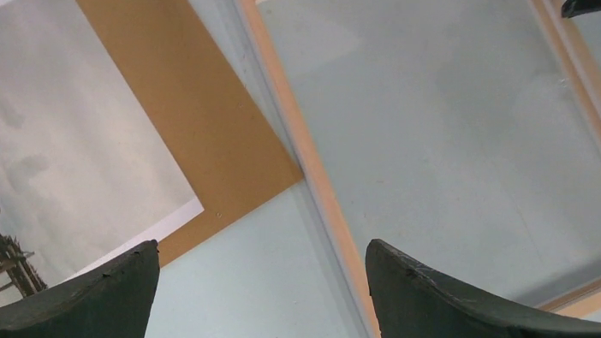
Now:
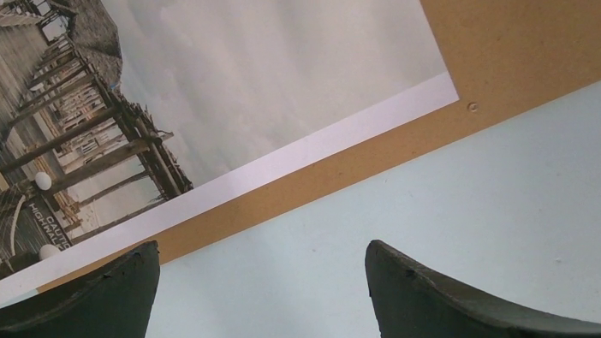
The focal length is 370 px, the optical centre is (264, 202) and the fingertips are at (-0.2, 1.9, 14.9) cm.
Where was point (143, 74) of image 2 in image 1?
[14, 216]
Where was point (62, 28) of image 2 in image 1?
out of view
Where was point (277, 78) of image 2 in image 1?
[103, 210]
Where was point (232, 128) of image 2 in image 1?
[75, 244]
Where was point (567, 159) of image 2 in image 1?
[278, 239]
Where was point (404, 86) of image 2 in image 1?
[177, 207]
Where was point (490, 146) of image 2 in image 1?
[235, 236]
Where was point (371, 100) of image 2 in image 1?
[159, 217]
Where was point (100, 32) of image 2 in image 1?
out of view
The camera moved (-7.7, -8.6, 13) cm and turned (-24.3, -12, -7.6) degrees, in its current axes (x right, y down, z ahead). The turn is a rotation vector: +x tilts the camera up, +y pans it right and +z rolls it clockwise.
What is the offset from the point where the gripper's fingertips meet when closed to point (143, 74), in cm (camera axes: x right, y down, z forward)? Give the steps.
Match in image 1: (14, 216)
Lens distortion: small
With the camera's turn undone = (14, 216) rotated by (24.3, 12, 7.6) degrees = (109, 30)
Disparity in y = 30 - 74 = -44 px
Pixels from centre = 30 - 202 = -172 px
Depth = (focal length · move down - pixels from centre · move ahead) / disparity = (370 · (-8.6) - (-172) · 13) / (-44) = (-3182 - (-2236)) / (-44) = -946 / (-44) = 21.5 cm
Right of the camera = (x - centre x) · depth / focal length = (143 - 264) · 21.5 / 370 = -7.0 cm
Down from the camera = (y - centre y) · depth / focal length = (74 - 202) · 21.5 / 370 = -7.4 cm
From the fingertips = (right, down, depth) - fingertips = (-7.0, -7.4, 21.5) - (-0.2, 1.9, 14.9) = (-6.8, -9.3, 6.6) cm
Would closing now pinch that exact spot? no
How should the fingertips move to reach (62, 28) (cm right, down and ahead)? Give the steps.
Match in image 1: out of view, so can't triangulate
Depth ≈ 21.8 cm
Right of the camera ≈ -12.1 cm
Down from the camera ≈ -10.4 cm
From the fingertips = (right, down, depth) - fingertips = (-12.1, -10.4, 21.8) - (-0.2, 1.9, 14.9) = (-11.9, -12.3, 6.9) cm
Would closing now pinch that exact spot? no
